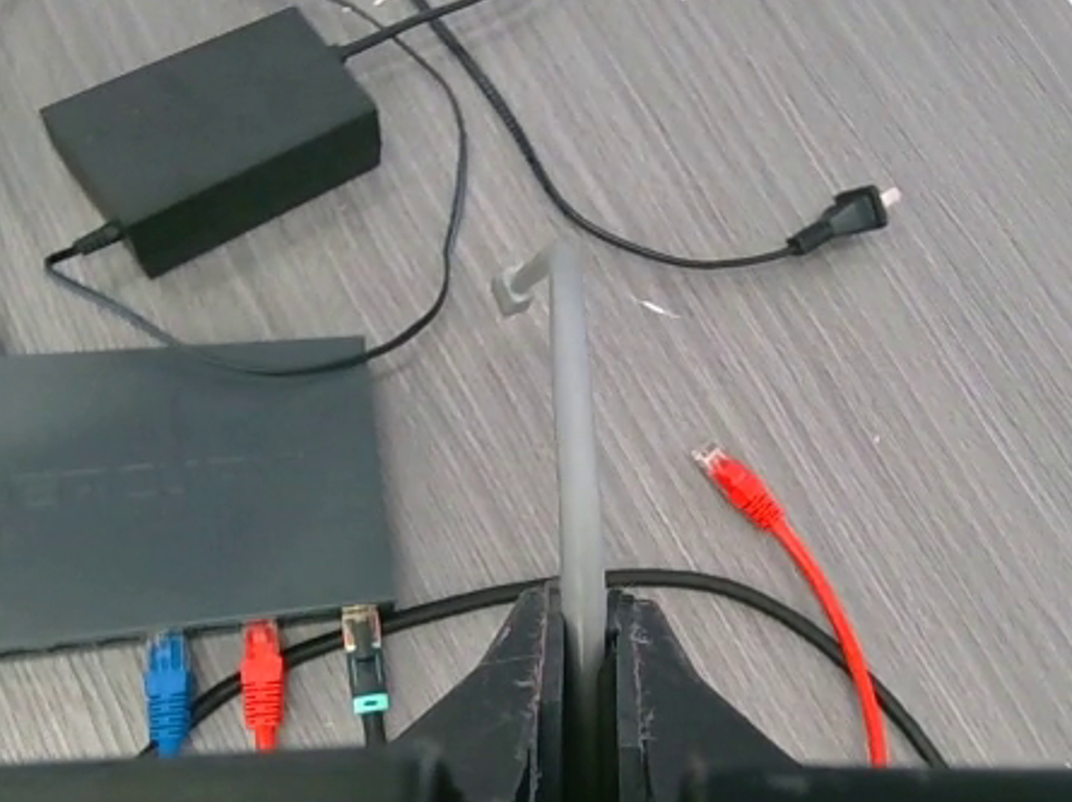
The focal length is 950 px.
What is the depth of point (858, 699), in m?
0.354
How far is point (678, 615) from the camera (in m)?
0.362
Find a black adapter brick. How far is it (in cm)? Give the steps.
Pixel: (203, 145)
Opposite edges: (90, 197), (345, 70)
Size in pixels = sqrt((345 - 90)**2 + (197 - 70)**2) = 285 px
True size ~ 10.5 cm
Distance from the camera = focal length * true size / size in pixels = 950 * 10.5 / 285 = 35.0 cm
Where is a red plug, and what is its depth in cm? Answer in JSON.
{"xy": [261, 641], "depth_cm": 30.6}
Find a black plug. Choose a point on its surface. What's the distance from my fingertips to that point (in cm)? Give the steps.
Where the fingertips would meet: pixel (597, 621), depth ~ 14.9 cm
Black plug: pixel (861, 208), depth ~ 41.2 cm
Ahead = object depth - fingertip depth = 41.2 - 14.9 = 26.3 cm
Right of the fingertips ~ 11.0 cm
Down from the fingertips ~ -14.9 cm
Total distance = sqrt(ahead**2 + right**2 + down**2) = sqrt(26.3**2 + 11.0**2 + (-14.9)**2) = 32.2 cm
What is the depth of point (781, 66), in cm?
45.9
